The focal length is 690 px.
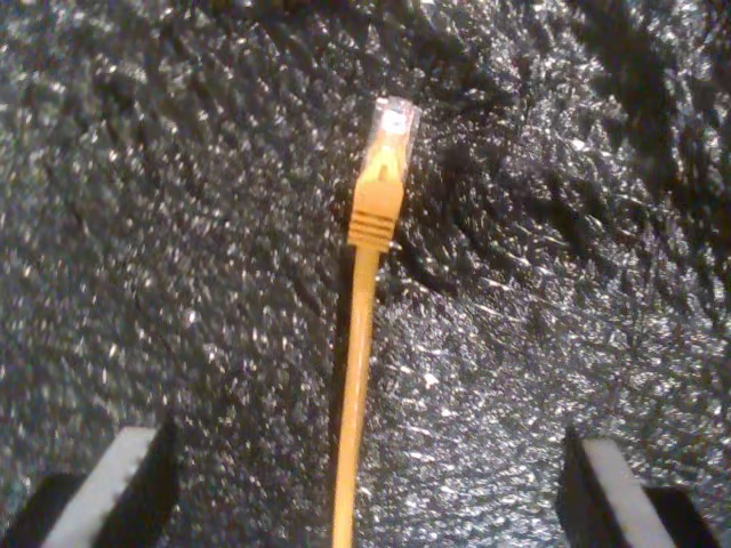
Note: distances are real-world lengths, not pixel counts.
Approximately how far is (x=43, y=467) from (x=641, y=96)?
0.196 m

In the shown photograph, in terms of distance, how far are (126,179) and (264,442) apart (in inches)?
3.38

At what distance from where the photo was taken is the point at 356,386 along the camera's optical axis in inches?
7.95

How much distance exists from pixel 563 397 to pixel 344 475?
0.231 ft

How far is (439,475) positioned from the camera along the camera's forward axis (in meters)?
0.217

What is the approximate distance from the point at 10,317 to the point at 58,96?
0.062 m

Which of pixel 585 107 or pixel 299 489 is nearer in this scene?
pixel 585 107

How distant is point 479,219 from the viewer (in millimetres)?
186

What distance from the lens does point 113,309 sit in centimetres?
18.9

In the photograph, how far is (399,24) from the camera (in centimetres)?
16.6

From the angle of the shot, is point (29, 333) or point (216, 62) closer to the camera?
point (216, 62)

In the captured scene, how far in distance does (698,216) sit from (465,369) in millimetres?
76

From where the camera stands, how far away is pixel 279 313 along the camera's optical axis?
192mm

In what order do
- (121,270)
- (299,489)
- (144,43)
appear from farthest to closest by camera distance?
(299,489), (121,270), (144,43)

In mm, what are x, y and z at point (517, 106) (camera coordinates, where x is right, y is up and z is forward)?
(36, 41, 175)

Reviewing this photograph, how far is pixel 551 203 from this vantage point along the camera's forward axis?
185 mm

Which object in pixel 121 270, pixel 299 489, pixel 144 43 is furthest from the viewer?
pixel 299 489

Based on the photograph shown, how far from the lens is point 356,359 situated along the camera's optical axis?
198mm

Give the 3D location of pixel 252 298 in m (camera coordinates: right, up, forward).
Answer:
(-0.033, -0.007, 0.190)

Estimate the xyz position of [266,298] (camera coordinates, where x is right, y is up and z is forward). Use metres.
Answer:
(-0.029, -0.007, 0.191)

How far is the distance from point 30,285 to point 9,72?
55 millimetres

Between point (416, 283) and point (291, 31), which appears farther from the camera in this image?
point (416, 283)

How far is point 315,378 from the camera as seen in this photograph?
20.1cm
